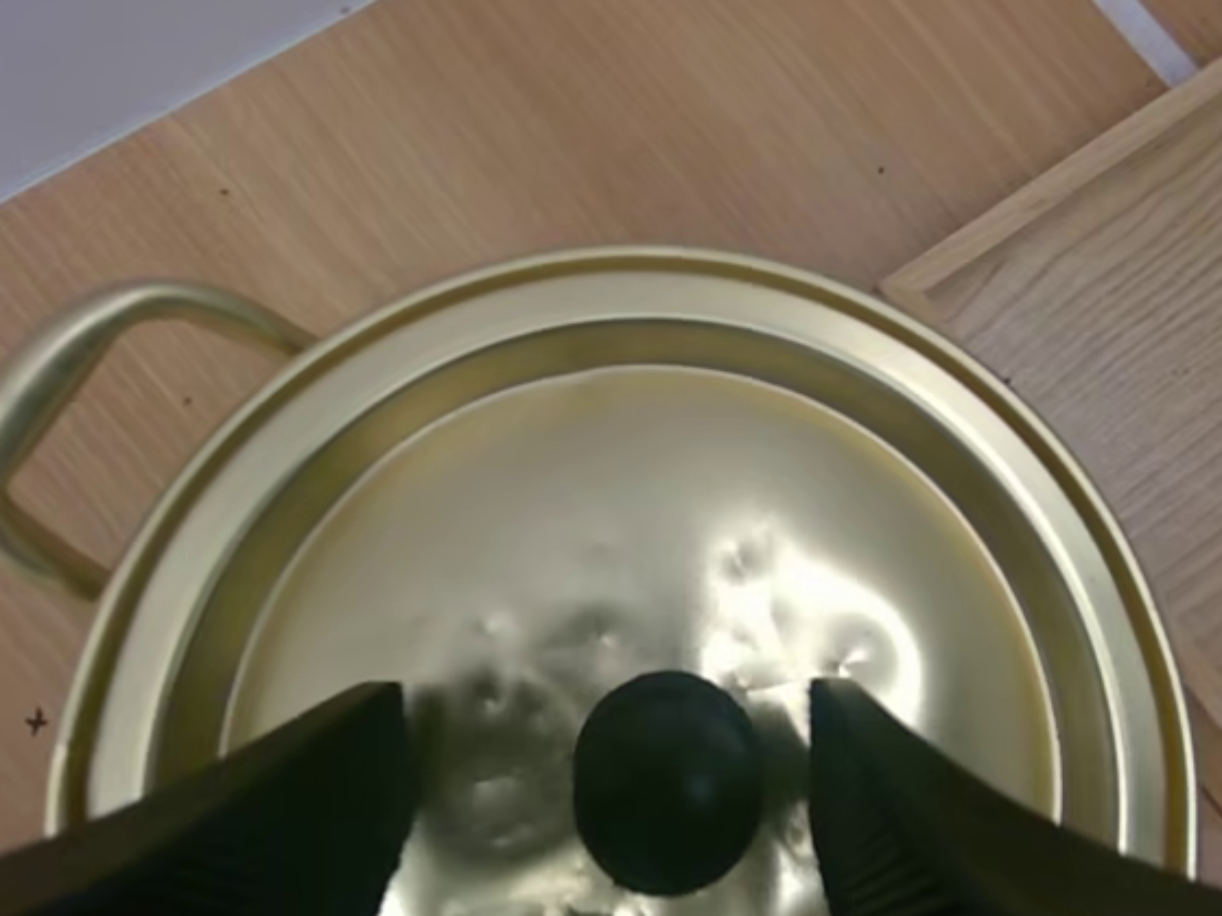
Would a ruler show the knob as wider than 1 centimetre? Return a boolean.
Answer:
True
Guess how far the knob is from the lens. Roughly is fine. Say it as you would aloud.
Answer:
Eleven centimetres
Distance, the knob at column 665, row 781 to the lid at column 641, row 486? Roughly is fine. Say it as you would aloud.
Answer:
Five centimetres
